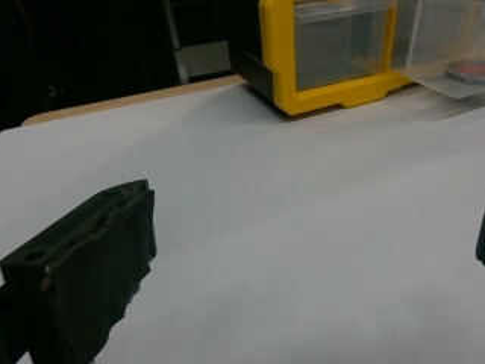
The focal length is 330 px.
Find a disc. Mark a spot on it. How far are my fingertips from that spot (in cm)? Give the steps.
Where the fingertips would meet: pixel (313, 204), depth ≈ 11.4 cm
Disc: pixel (476, 71), depth ≈ 29.5 cm
Forward = object depth - fingertip depth = 29.5 - 11.4 = 18.1 cm
Right of the fingertips ≈ 16.3 cm
Down from the fingertips ≈ -10.7 cm
Straight-line distance = √(forward² + right² + down²) = √(18.1² + 16.3² + (-10.7)²) = 26.6 cm
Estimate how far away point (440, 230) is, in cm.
20.3
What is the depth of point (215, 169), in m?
0.27
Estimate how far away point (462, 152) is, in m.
0.27
